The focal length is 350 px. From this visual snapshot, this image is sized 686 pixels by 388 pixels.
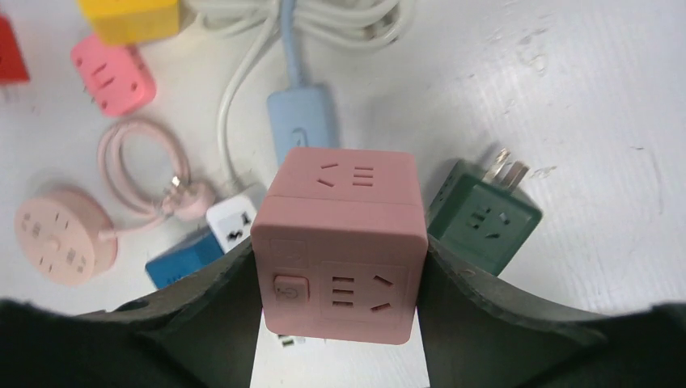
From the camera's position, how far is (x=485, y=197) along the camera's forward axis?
222 mm

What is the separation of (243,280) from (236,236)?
20.8cm

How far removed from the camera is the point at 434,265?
4.40 inches

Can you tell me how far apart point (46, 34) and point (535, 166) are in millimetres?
451

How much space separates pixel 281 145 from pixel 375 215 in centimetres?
17.0

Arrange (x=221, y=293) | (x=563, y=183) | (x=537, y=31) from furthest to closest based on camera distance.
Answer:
1. (x=563, y=183)
2. (x=537, y=31)
3. (x=221, y=293)

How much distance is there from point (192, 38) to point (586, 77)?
0.304 metres

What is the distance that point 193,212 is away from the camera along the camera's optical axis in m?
0.308

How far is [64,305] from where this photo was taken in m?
0.431

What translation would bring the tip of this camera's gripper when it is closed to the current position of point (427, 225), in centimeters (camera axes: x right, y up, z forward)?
(6.1, -0.4, 10.3)

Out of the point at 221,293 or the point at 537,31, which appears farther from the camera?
the point at 537,31

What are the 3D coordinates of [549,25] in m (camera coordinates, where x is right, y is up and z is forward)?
(0.136, 0.113, 0.232)

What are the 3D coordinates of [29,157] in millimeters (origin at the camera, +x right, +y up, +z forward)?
(-344, 41, 377)

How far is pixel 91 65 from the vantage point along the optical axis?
30.4 cm

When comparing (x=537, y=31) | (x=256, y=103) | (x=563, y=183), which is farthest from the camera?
(x=256, y=103)

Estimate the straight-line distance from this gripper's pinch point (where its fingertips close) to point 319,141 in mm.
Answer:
131

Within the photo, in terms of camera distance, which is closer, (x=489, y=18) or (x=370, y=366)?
(x=489, y=18)

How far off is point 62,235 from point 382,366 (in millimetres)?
355

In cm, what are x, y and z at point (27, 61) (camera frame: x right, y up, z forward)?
(-31.3, 13.2, 34.2)

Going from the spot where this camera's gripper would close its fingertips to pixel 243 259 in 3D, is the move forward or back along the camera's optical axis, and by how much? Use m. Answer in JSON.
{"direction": "back", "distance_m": 0.040}

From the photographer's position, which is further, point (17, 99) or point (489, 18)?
point (17, 99)

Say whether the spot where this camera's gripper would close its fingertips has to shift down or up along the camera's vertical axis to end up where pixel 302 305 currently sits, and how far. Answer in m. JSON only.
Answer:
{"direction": "down", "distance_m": 0.023}

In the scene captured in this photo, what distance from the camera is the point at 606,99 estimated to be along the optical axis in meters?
0.237

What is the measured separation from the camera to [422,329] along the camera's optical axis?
0.422ft

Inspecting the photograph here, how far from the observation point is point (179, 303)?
7.5 centimetres

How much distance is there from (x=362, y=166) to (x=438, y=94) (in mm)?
145

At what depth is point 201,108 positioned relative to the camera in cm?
31.3
